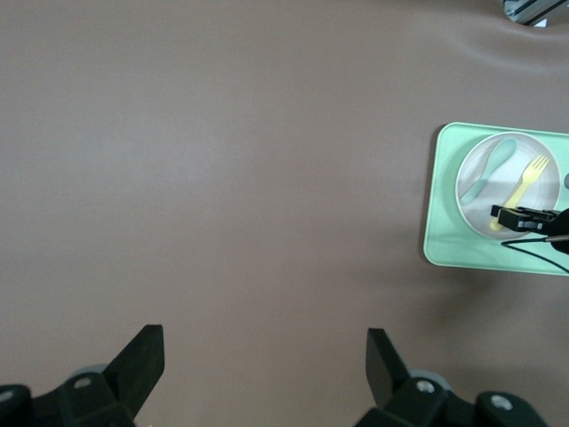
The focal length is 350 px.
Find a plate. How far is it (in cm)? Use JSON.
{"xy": [542, 195], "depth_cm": 62.7}
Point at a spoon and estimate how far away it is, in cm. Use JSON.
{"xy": [504, 149], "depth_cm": 61.7}
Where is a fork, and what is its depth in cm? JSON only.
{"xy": [534, 169], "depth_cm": 62.3}
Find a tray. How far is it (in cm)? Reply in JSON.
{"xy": [453, 245], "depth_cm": 64.8}
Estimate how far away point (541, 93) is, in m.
0.64
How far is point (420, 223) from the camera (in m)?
0.65
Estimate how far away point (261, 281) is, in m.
0.64
